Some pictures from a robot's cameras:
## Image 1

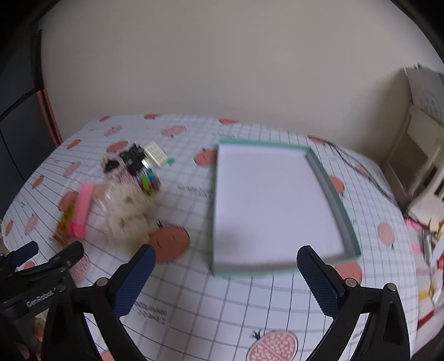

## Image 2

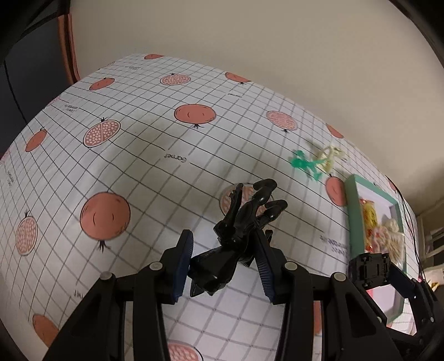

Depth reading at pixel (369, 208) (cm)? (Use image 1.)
28.9
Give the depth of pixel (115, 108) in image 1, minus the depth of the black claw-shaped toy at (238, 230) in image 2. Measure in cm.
52.0
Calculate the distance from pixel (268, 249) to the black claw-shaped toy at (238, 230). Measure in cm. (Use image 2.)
2.5
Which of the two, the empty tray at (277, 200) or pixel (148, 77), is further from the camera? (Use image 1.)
pixel (148, 77)
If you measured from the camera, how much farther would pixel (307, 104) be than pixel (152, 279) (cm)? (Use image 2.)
30.4
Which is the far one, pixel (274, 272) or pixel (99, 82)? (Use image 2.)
pixel (99, 82)
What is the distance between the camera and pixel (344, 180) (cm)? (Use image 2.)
27.2
